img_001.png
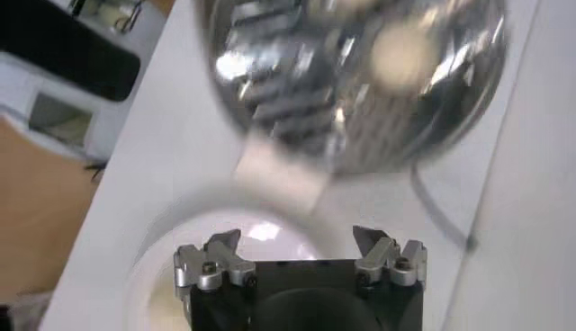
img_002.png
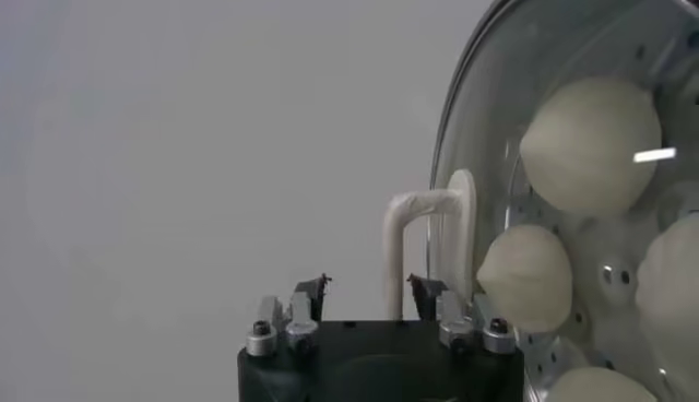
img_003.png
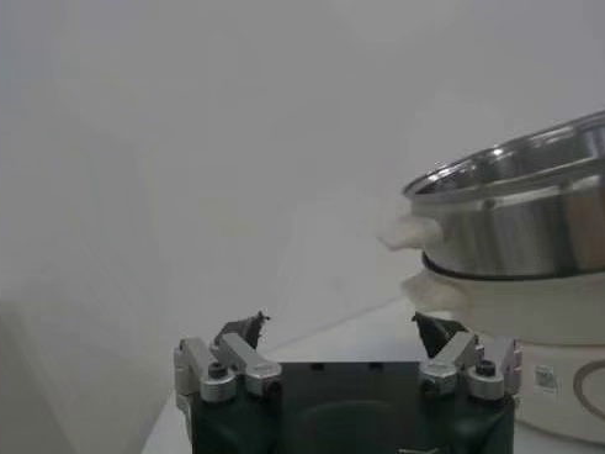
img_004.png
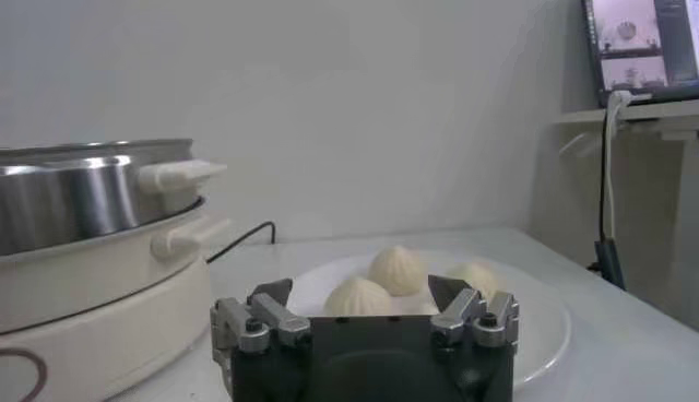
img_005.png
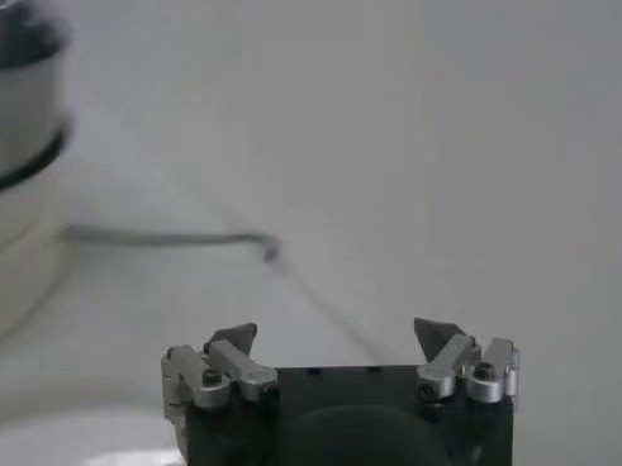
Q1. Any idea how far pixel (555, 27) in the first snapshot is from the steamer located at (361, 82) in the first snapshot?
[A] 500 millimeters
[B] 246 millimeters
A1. A

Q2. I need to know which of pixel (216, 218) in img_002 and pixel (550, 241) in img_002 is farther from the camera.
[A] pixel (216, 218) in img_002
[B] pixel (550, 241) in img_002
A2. A

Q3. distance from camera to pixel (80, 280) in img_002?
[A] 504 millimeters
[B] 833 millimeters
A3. A

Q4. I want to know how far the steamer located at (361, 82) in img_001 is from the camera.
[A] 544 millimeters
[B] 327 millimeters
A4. B

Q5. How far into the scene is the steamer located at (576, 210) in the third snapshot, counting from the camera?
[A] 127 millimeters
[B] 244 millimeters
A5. B

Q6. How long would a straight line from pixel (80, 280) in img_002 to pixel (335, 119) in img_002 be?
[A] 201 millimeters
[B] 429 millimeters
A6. B

